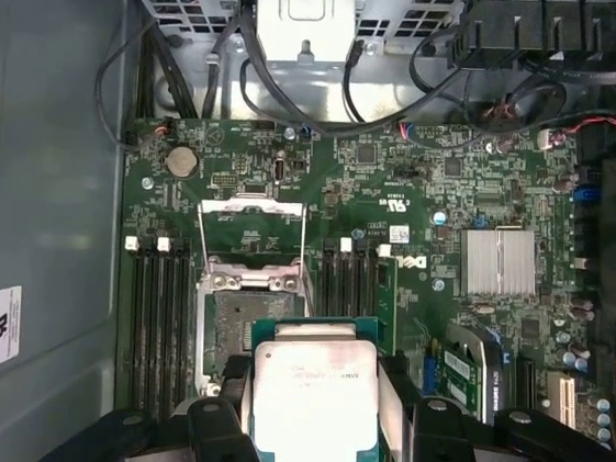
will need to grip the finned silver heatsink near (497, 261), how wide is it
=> About 4.7 cm
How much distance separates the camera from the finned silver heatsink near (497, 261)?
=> About 27.8 cm
